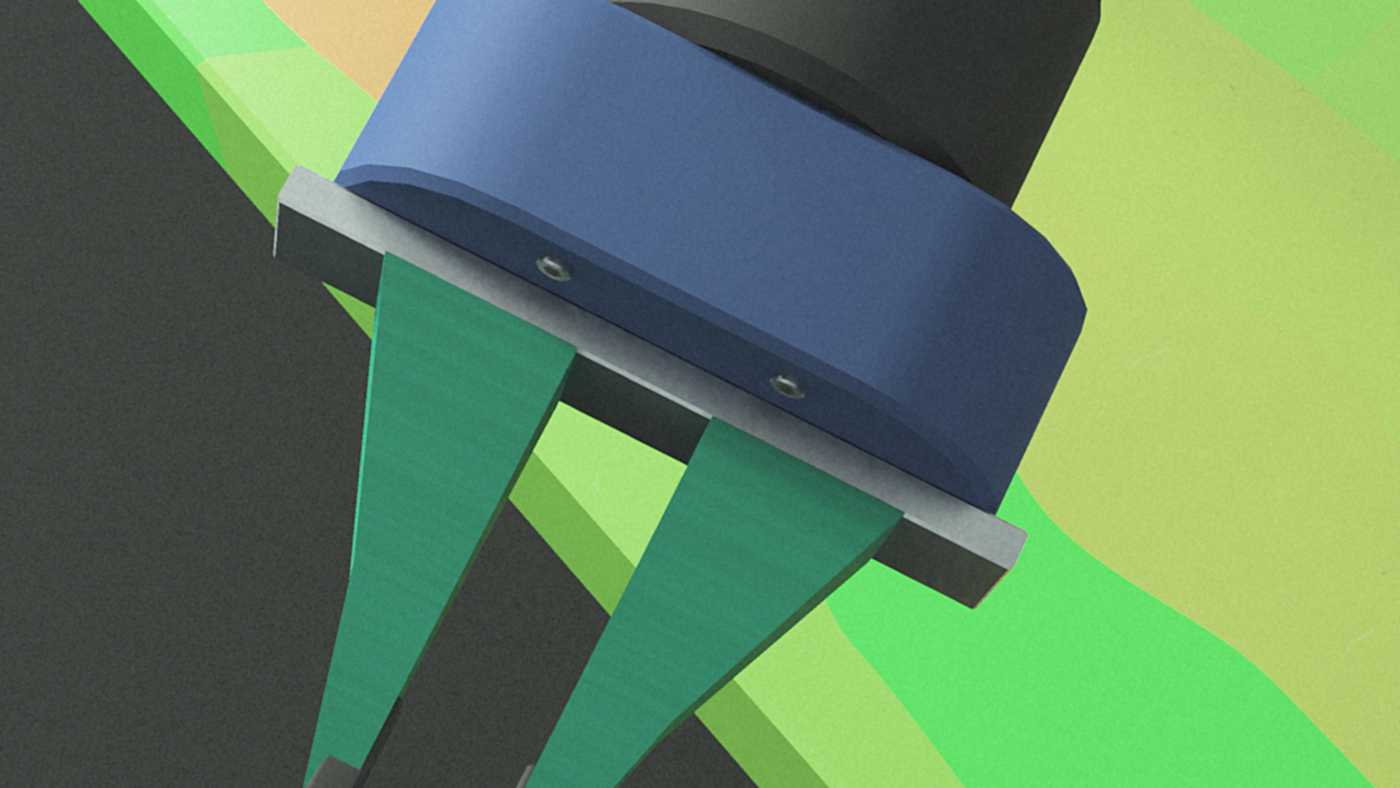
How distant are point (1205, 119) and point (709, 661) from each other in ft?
0.971

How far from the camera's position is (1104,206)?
27.05 inches

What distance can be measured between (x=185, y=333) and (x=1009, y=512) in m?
0.985

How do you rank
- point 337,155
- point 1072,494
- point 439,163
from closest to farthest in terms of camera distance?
1. point 439,163
2. point 1072,494
3. point 337,155

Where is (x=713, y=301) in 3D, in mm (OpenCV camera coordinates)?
(2, -12, 434)

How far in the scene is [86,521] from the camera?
4.951 feet

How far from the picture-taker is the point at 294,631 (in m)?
1.474

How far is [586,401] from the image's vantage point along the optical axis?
46.4 cm

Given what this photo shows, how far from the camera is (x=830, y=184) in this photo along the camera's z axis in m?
0.441

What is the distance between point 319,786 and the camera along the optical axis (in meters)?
0.432

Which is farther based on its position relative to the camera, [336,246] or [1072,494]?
[1072,494]

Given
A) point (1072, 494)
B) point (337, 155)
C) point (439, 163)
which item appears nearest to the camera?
point (439, 163)

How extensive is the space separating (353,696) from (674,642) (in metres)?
0.042

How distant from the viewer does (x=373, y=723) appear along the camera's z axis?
0.435 m

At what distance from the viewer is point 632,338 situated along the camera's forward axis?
0.449m

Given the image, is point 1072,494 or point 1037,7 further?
point 1072,494

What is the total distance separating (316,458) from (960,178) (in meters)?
1.108

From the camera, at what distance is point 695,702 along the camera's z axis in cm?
44.2

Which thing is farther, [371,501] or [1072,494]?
[1072,494]

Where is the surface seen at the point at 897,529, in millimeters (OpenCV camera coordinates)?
(26, 18, 453)

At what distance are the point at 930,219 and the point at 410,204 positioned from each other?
0.068 metres

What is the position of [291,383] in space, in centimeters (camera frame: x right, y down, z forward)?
(-18.8, -0.5, 155.9)

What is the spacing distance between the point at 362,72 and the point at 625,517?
0.419 feet
